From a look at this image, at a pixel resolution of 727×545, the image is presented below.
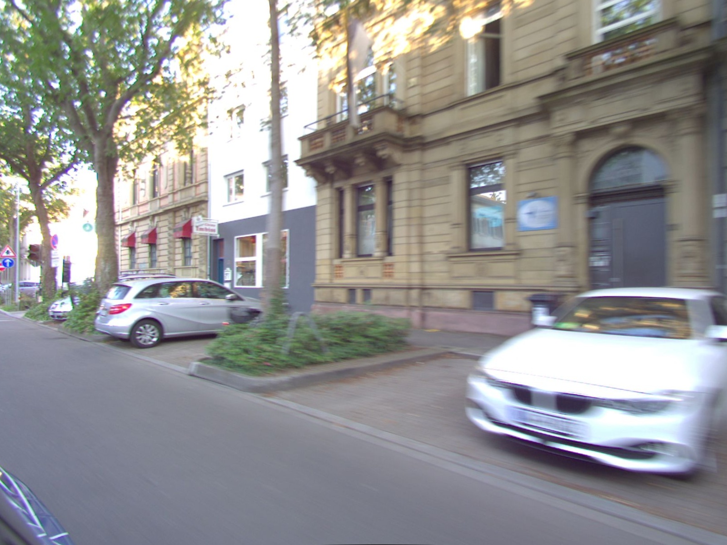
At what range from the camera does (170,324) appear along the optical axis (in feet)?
35.3

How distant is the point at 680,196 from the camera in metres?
8.02

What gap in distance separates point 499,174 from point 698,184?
182 inches

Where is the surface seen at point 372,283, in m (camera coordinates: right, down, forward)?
(0.28, 0.32, 13.30)

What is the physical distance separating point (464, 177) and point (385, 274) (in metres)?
3.56

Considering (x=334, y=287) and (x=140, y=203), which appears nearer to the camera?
(x=334, y=287)

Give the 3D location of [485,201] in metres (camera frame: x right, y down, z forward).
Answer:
(3.19, -1.80, 11.71)

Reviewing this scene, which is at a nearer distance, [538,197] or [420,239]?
[538,197]

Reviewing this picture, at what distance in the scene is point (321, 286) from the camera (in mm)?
15083

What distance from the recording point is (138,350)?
10154 mm

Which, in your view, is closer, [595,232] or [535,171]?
[595,232]

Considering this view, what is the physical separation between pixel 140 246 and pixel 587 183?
87.3 feet

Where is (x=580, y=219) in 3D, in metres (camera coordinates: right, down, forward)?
(4.54, -1.08, 9.29)

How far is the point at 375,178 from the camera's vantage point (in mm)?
13585

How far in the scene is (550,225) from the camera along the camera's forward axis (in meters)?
9.83

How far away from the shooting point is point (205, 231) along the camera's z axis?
68.5 ft

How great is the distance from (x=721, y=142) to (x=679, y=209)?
3.99 ft

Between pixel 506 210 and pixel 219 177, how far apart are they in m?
14.8

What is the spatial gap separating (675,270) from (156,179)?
27423 millimetres

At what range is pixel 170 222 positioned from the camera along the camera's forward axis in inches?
969

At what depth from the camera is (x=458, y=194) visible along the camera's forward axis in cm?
1154

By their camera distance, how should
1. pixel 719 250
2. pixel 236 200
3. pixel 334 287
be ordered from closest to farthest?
pixel 719 250 < pixel 334 287 < pixel 236 200

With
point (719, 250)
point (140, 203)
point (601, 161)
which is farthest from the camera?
point (140, 203)
